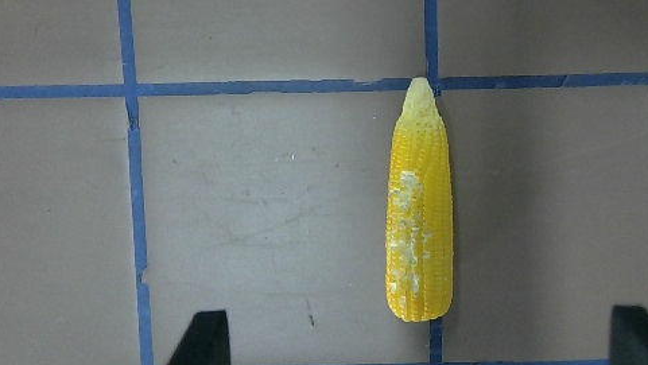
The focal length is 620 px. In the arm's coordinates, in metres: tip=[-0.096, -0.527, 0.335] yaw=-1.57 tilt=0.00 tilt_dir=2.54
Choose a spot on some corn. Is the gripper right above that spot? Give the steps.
Corn: at (420, 183)
Going straight down, the gripper lands at: (383, 125)
Gap right in the picture ≈ 0.028 m
Gap up in the picture ≈ -0.042 m
Picture right, in the arm's axes = (cos(yaw), sin(yaw)) = (cos(-1.57), sin(-1.57)) = (0.001, -1.000)
Picture up, in the arm's axes = (-sin(yaw), cos(yaw)) = (1.000, 0.001)
Move = gap right · picture right + gap up · picture up = 0.028 · (0.001, -1.000) + (-0.042) · (1.000, 0.001) = (-0.042, -0.028) m
Target = tip + move = (-0.096, -0.527) + (-0.042, -0.028) = (-0.138, -0.555) m
Distance to move = √((-0.042)² + (-0.028)²) = 0.050 m
Lined up (within 0.02 m)? 0.050 ≥ 0.02, so no
